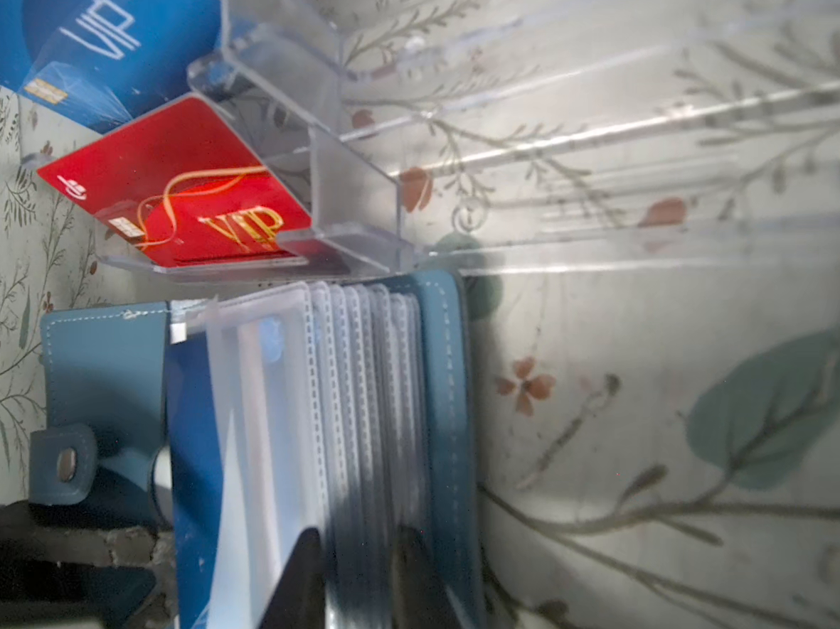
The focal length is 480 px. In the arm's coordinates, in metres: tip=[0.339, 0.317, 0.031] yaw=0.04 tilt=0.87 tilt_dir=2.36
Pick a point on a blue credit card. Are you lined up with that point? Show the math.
Blue credit card: pixel (71, 11)
Going straight down, the gripper lands at: (356, 556)
Error right in the picture ≈ -0.045 m
Error up in the picture ≈ 0.106 m
Picture right, in the arm's axes = (cos(yaw), sin(yaw)) = (cos(0.04), sin(0.04)) = (0.999, 0.040)
Picture up, in the arm's axes = (-sin(yaw), cos(yaw)) = (-0.040, 0.999)
Move = error right × picture right + error up × picture up = -0.045 × (0.999, 0.040) + 0.106 × (-0.040, 0.999) = (-0.049, 0.104) m
Target = tip + move = (0.339, 0.317) + (-0.049, 0.104) = (0.290, 0.421) m
Distance to move = √((-0.049)² + 0.104²) = 0.115 m
Lined up (within 0.02 m)? 0.115 ≥ 0.02, so no
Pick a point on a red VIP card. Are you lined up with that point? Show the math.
Red VIP card: pixel (171, 179)
Going straight down, the gripper lands at: (356, 556)
Error right in the picture ≈ -0.044 m
Error up in the picture ≈ 0.077 m
Picture right, in the arm's axes = (cos(yaw), sin(yaw)) = (cos(0.04), sin(0.04)) = (0.999, 0.040)
Picture up, in the arm's axes = (-sin(yaw), cos(yaw)) = (-0.040, 0.999)
Move = error right × picture right + error up × picture up = -0.044 × (0.999, 0.040) + 0.077 × (-0.040, 0.999) = (-0.047, 0.075) m
Target = tip + move = (0.339, 0.317) + (-0.047, 0.075) = (0.292, 0.392) m
Distance to move = √((-0.047)² + 0.075²) = 0.089 m
Lined up (within 0.02 m)? 0.089 ≥ 0.02, so no
